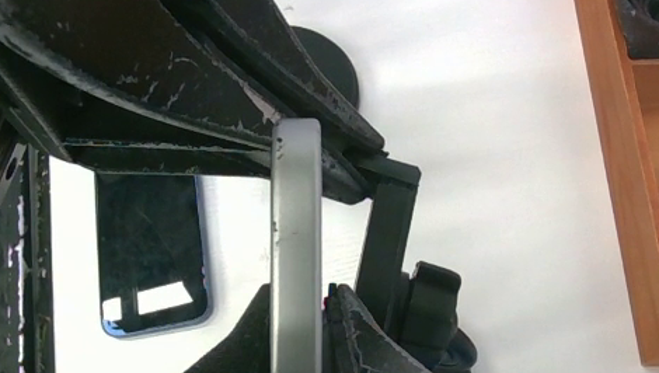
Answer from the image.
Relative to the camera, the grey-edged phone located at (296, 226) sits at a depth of 90 millimetres.
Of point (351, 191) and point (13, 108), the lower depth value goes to point (13, 108).
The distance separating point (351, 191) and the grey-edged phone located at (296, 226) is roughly 76 millimetres.
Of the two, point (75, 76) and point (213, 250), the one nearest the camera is point (75, 76).
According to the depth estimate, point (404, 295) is 162 millimetres from the camera.
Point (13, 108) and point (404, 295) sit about 103 millimetres from each other.
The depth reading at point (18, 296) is 390 millimetres.
